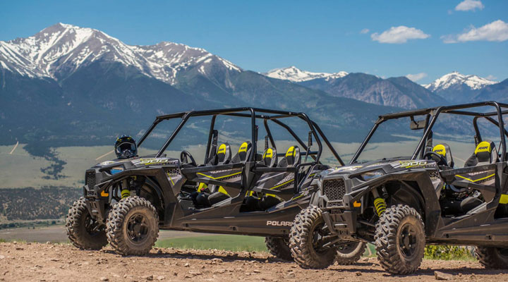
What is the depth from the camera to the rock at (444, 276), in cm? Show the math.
Edges: (434, 274), (452, 277)
True size across the view ≈ 26.1 cm
Apparent size = √((452 - 434)² + (277 - 274)²) = 18 px
Focal length ≈ 770 px
Depth = focal length · true size / apparent size = 770 · 26.1 / 18 = 1116.5 cm
